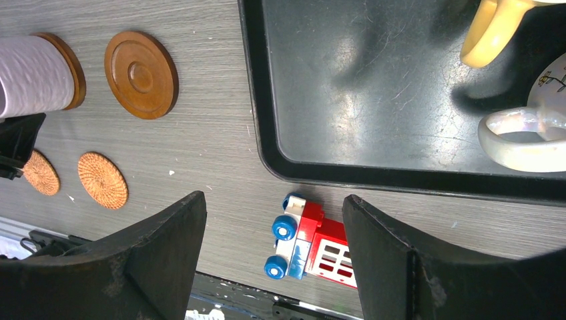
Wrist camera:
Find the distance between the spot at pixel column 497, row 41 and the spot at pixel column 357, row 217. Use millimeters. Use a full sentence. The Euclidean distance from the spot at pixel column 497, row 41 to the spot at pixel column 357, row 217 measures 131 mm.
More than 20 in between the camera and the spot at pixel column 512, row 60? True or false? false
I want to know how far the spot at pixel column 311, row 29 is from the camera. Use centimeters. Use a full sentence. The depth of the spot at pixel column 311, row 29 is 27.9 cm.
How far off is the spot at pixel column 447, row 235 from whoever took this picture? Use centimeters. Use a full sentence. The spot at pixel column 447, row 235 appears at a camera distance of 31.5 cm.
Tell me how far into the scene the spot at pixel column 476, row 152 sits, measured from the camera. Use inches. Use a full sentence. From the lens, the spot at pixel column 476, row 152 is about 10.6 in away.
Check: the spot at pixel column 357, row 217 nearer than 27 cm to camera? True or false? true
